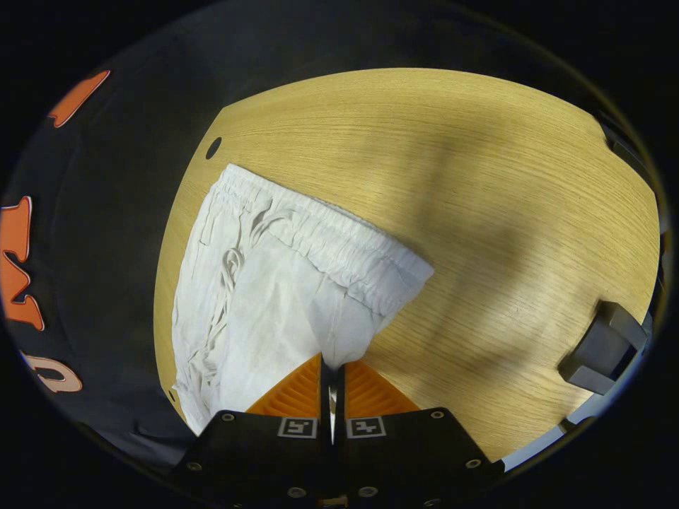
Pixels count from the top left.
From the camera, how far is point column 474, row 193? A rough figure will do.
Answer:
It's about 5 inches away.
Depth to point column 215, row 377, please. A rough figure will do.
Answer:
About 9 inches.
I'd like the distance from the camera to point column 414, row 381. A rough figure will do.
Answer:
I'd say 5 inches.
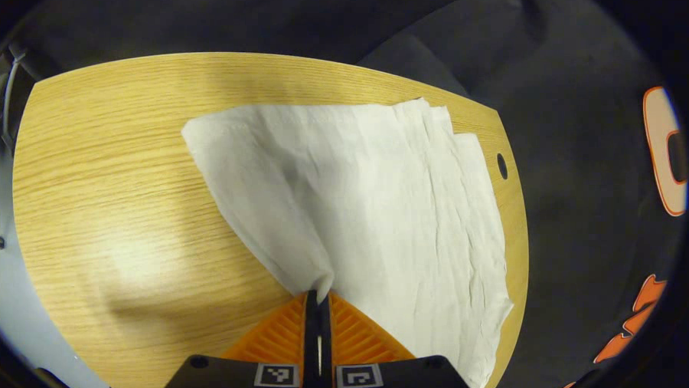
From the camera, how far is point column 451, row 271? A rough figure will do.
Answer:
It's about 9 inches away.
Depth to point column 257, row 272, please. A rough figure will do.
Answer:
About 5 inches.
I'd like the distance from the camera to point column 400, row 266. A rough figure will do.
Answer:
I'd say 8 inches.
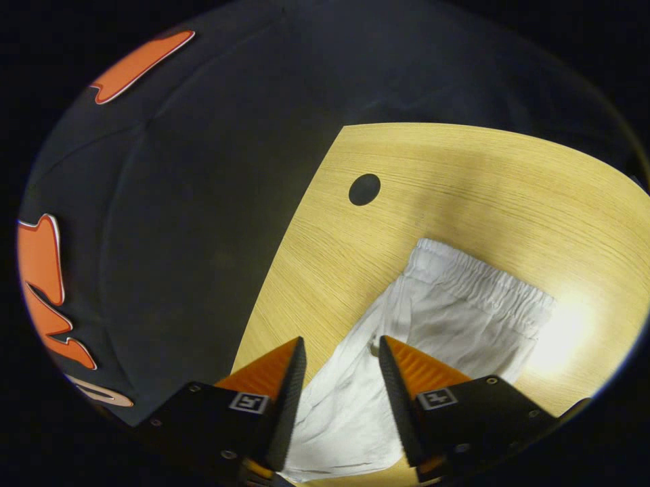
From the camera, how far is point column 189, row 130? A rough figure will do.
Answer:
It's about 9 inches away.
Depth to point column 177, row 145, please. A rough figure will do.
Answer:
About 9 inches.
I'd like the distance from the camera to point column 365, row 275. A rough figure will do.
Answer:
I'd say 10 inches.
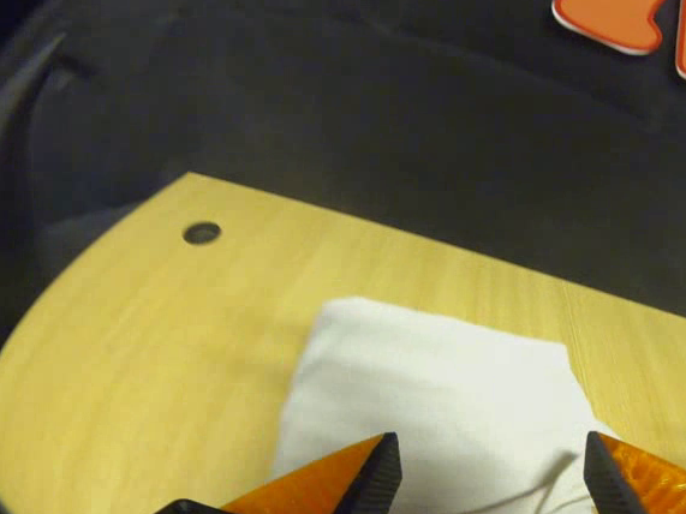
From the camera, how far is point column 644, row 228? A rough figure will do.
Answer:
It's about 16 inches away.
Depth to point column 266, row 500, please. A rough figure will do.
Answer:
About 4 inches.
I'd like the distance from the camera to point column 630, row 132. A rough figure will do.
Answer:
I'd say 13 inches.
